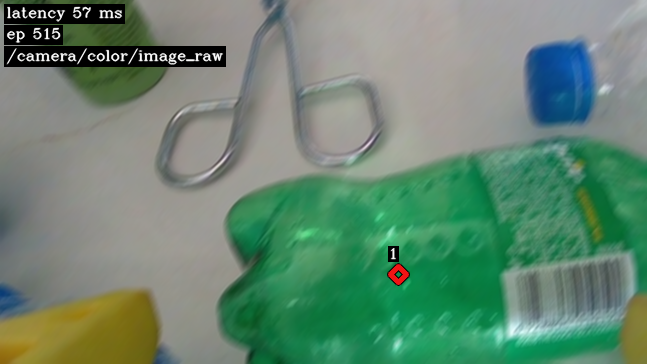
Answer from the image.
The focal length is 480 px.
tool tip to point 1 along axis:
1.7 centimetres.
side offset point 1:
Right 0.2 centimetres.
